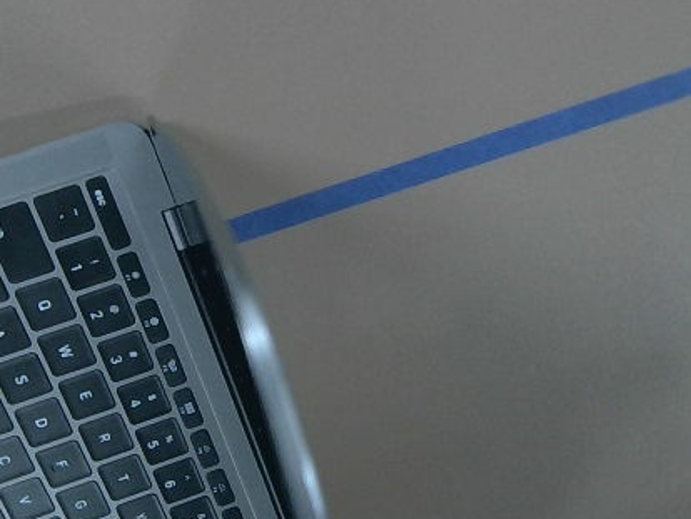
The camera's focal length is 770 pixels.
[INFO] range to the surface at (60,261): 10.2 in
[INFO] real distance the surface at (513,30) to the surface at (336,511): 8.1 in
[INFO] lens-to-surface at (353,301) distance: 11.8 in
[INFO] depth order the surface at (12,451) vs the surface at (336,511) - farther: the surface at (336,511)
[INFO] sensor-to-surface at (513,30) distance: 10.8 in
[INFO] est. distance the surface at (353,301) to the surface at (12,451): 5.4 in
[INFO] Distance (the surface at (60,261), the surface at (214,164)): 2.5 in
